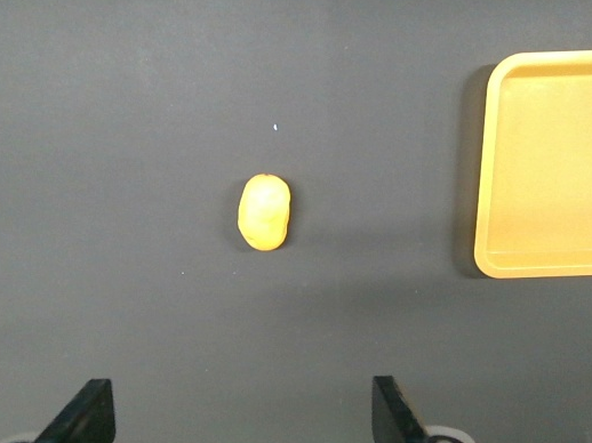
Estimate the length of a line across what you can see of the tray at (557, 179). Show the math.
True size ≈ 26.5 cm
Opposite edges: (554, 53), (554, 275)
Size in pixels = 275 - 53 = 222 px
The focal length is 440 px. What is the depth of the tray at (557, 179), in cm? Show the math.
Distance from the camera = focal length · true size / size in pixels = 440 · 26.5 / 222 = 52.5 cm
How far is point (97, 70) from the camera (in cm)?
51.9
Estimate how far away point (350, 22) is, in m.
0.50
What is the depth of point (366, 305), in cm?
59.3
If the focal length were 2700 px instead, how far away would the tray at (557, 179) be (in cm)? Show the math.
Distance from the camera = focal length · true size / size in pixels = 2700 · 26.5 / 222 = 322.3 cm
